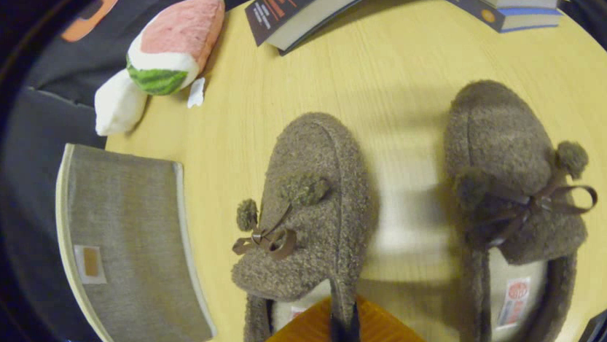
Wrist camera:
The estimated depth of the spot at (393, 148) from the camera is 18.0 cm.
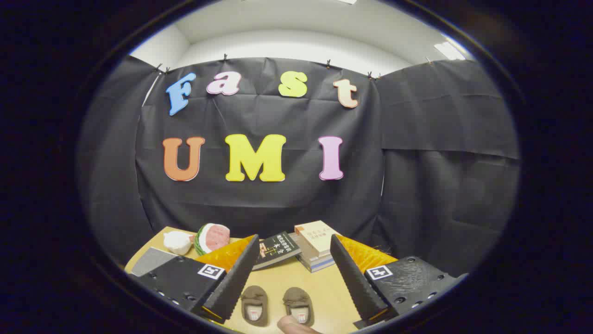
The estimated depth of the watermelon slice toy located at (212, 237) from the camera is 51.3 cm.
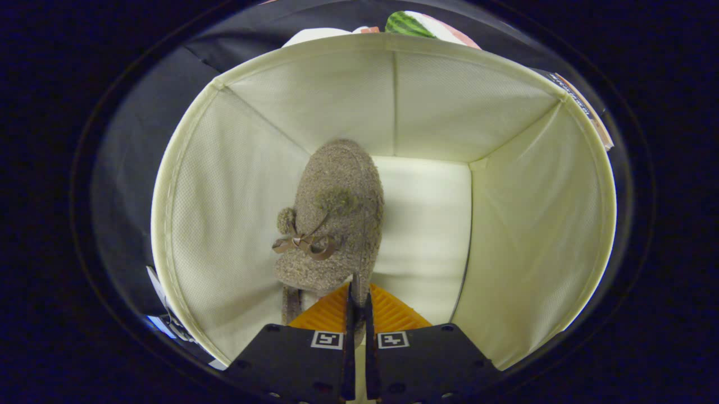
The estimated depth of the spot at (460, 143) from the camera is 12.7 cm.
